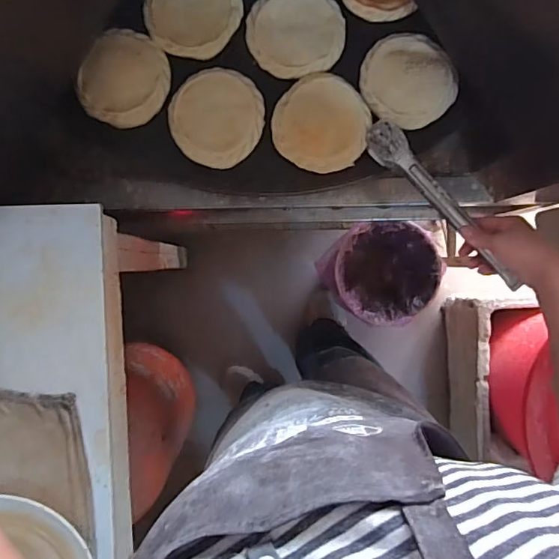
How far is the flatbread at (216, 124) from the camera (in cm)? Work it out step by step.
Endpoints: (216, 67), (216, 169)
True size ≈ 14.2 cm
Size in the image = 169 − 67 = 102 px
Focal length ≈ 500 px
Depth = focal length × true size / size in the image = 500 × 14.2 / 102 = 69.6 cm
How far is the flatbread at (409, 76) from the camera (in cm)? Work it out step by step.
Endpoints: (358, 82), (458, 82)
True size ≈ 13.9 cm
Size in the image = 458 − 358 = 100 px
Depth = focal length × true size / size in the image = 500 × 13.9 / 100 = 69.5 cm
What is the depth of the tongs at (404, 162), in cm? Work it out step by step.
Endpoints: (367, 130), (521, 285)
True size ≈ 27.9 cm
Size in the image = √((521 − 367)² + (285 − 130)²) = 218 px
Depth = focal length × true size / size in the image = 500 × 27.9 / 218 = 64.0 cm
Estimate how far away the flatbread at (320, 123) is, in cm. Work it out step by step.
Endpoints: (323, 72), (323, 174)
True size ≈ 14.1 cm
Size in the image = 174 − 72 = 102 px
Depth = focal length × true size / size in the image = 500 × 14.1 / 102 = 69.1 cm
